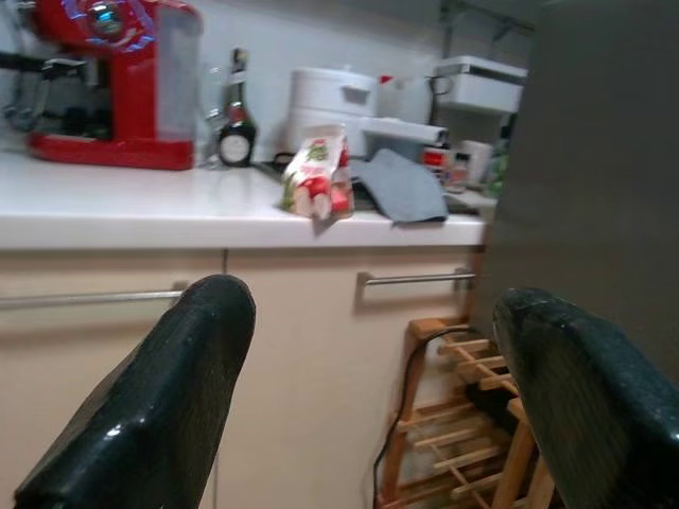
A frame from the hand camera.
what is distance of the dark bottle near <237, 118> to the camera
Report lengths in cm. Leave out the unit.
90.0
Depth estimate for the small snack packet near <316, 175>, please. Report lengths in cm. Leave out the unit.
53.5
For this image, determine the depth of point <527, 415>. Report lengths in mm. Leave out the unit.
90
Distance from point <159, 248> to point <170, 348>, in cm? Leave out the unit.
43.7
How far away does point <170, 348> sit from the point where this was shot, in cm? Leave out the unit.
6.6
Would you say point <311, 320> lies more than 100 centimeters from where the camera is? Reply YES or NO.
NO
